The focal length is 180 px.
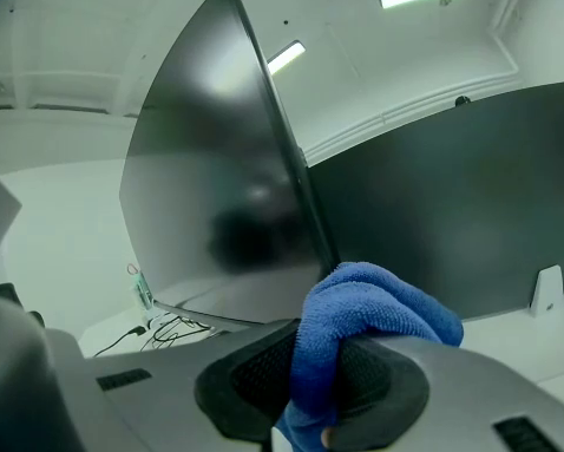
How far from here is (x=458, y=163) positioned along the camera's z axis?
125mm

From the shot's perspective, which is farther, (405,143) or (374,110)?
(374,110)

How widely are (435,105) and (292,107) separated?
2496 mm

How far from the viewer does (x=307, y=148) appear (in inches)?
113.36

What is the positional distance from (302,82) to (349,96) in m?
0.846

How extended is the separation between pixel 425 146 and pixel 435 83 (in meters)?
3.231

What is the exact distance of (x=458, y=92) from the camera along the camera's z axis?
4.460 ft

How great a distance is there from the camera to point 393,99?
2.092 meters

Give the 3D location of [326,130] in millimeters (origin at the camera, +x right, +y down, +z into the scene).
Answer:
(729, -1698, 2881)

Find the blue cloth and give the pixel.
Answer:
(352, 316)

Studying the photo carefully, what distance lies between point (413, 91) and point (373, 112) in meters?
0.718

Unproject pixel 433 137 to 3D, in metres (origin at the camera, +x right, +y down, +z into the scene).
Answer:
(0.150, -0.094, 0.132)

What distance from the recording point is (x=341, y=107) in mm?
2617

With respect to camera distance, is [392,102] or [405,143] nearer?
[405,143]

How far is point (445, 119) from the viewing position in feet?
0.383

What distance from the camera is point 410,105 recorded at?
1807mm

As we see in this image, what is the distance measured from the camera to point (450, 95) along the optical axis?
144.2 centimetres
